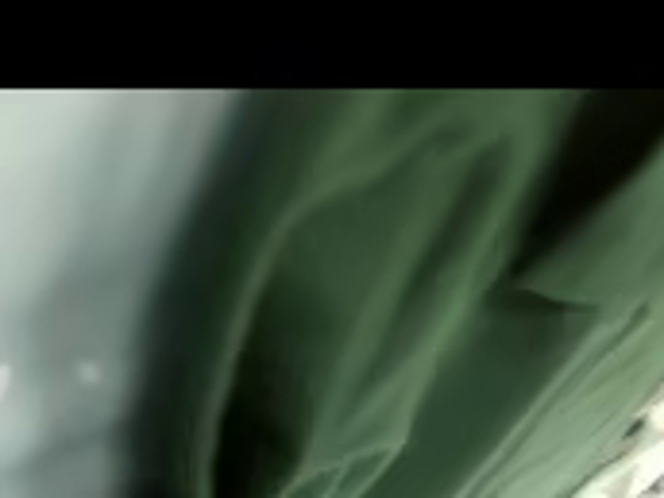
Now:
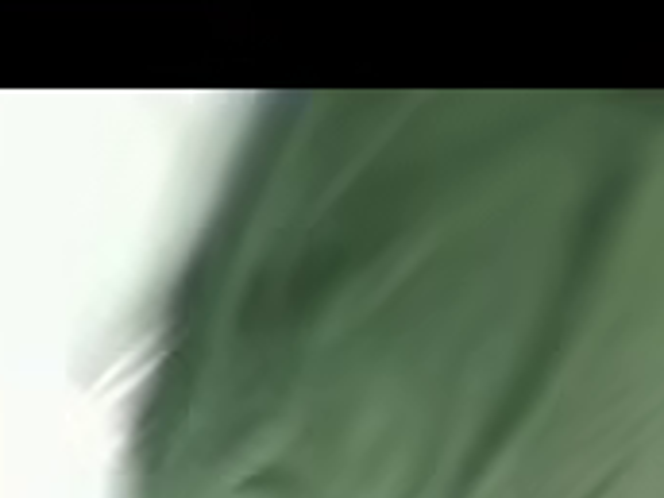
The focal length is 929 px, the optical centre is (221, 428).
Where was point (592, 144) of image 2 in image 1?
out of view
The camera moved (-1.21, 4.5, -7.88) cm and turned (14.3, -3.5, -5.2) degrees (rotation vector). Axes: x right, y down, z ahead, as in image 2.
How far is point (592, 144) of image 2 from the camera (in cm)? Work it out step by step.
Same point in image 1: out of view, so can't triangulate
Depth ≈ 25.3 cm
